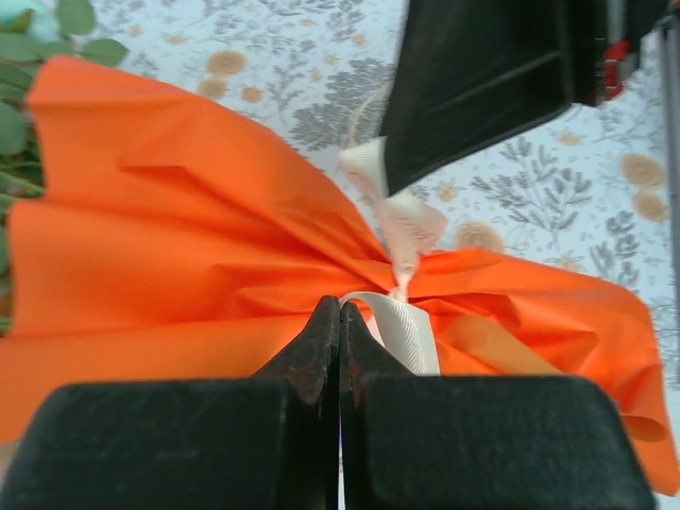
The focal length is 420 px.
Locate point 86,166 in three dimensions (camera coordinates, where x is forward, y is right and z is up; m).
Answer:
(0.272, -0.164, 0.059)

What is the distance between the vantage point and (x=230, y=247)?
246 mm

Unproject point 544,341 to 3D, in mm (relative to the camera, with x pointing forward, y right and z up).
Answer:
(223, 112, -46)

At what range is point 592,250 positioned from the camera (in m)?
0.324

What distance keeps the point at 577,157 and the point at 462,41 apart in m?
0.290

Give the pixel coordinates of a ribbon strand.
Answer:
[409,332]

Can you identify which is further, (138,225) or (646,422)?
(138,225)

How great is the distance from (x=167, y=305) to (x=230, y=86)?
25.1 cm

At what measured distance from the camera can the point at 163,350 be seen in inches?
8.10

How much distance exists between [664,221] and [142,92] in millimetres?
412

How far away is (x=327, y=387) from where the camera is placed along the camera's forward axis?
76mm

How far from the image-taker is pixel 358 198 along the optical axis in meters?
0.339

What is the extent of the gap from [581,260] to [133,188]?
0.330 metres

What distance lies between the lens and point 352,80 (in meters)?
0.412

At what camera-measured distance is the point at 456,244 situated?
0.321 m

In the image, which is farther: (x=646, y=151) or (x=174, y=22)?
(x=174, y=22)

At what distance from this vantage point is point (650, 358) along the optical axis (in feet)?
0.758

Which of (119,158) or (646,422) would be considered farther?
(119,158)
